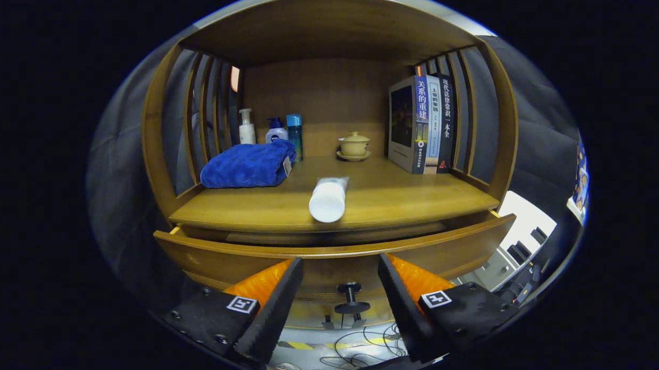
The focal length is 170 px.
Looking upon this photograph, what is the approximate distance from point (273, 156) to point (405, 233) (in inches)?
10.38

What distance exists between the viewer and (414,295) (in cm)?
7.0

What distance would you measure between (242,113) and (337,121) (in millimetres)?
282

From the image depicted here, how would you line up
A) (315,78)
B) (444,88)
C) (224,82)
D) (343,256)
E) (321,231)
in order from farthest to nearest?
(315,78) → (224,82) → (444,88) → (321,231) → (343,256)

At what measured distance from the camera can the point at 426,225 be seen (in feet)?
0.639

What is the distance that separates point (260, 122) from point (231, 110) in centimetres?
11.1

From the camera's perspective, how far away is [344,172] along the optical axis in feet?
1.178

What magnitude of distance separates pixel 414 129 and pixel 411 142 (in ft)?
0.116

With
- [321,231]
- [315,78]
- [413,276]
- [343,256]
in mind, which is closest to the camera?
[413,276]

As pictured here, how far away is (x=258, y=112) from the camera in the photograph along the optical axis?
0.456m

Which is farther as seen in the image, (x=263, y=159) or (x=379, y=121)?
(x=379, y=121)

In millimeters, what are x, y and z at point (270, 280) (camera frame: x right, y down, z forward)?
(-42, 75, 97)

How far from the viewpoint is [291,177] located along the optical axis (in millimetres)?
342

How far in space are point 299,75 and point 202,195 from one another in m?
0.450

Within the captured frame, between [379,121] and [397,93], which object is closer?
[397,93]

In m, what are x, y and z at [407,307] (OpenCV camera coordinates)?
(0.039, 0.071, 0.059)

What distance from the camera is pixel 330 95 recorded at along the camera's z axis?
0.447 m

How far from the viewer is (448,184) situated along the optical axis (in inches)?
10.82

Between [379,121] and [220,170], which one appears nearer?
[220,170]

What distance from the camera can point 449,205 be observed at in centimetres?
20.2

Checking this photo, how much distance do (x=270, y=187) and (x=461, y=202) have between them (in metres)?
0.316

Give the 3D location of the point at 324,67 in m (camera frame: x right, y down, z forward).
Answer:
(-0.019, -0.406, 0.405)

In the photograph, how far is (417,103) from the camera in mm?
275
